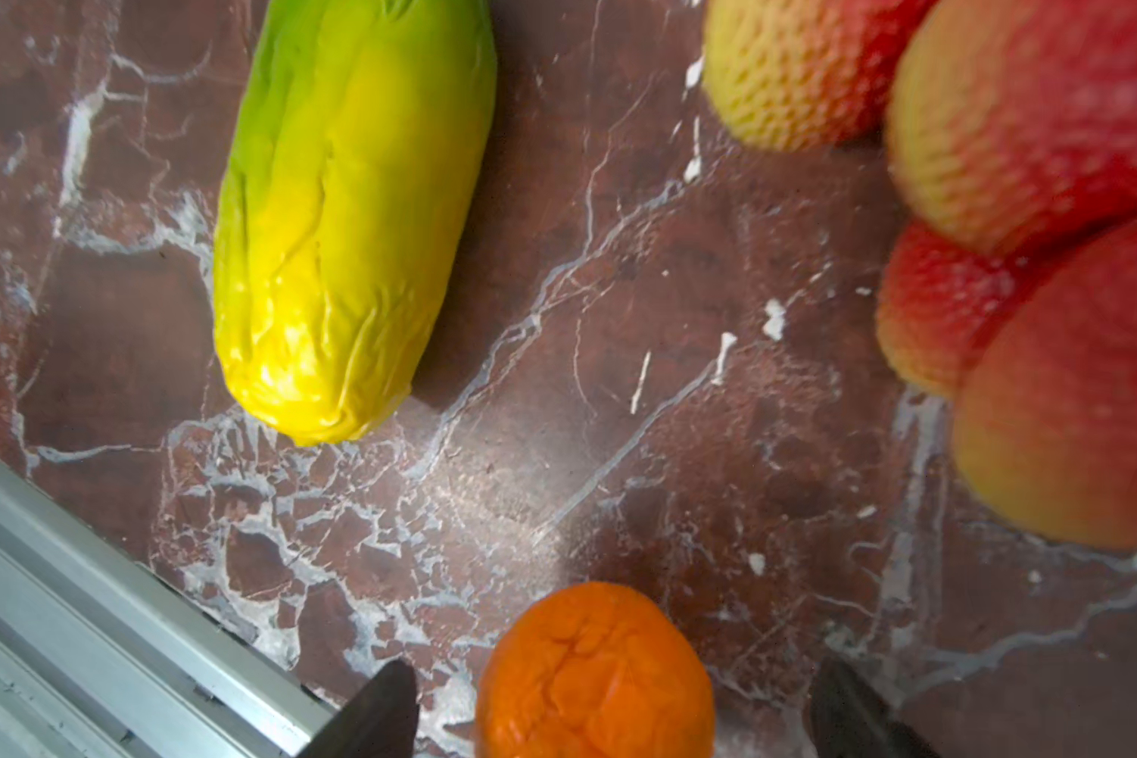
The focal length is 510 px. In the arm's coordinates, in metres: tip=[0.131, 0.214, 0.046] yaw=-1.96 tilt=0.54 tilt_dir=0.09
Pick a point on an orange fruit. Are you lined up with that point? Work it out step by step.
Orange fruit: pixel (594, 697)
Spot straight below the gripper: (609, 672)
Offset right in the picture ≈ -0.002 m
Offset up in the picture ≈ -0.003 m
Picture right, in the arm's axes = (cos(yaw), sin(yaw)) = (cos(-1.96), sin(-1.96)) = (-0.379, -0.925)
Picture up, in the arm's axes = (-sin(yaw), cos(yaw)) = (0.925, -0.379)
Move = offset right · picture right + offset up · picture up = -0.002 · (-0.379, -0.925) + (-0.003) · (0.925, -0.379) = (-0.002, 0.003) m
Goal = tip + move = (0.131, 0.214) + (-0.002, 0.003) = (0.129, 0.217) m
Distance to move = √((-0.002)² + 0.003²) = 0.004 m
Lined up (within 0.02 m)? 0.004 < 0.02, so yes
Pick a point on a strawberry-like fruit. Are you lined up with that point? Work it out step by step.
Strawberry-like fruit: pixel (817, 2)
Spot straight below the gripper: (609, 672)
Offset right in the picture ≈ 0.037 m
Offset up in the picture ≈ 0.100 m
Picture right, in the arm's axes = (cos(yaw), sin(yaw)) = (cos(-1.96), sin(-1.96)) = (-0.379, -0.925)
Picture up, in the arm's axes = (-sin(yaw), cos(yaw)) = (0.925, -0.379)
Move = offset right · picture right + offset up · picture up = 0.037 · (-0.379, -0.925) + 0.100 · (0.925, -0.379) = (0.078, -0.072) m
Goal = tip + move = (0.131, 0.214) + (0.078, -0.072) = (0.209, 0.142) m
Distance to move = √(0.078² + (-0.072)²) = 0.106 m
Lined up (within 0.02 m)? 0.106 ≥ 0.02, so no
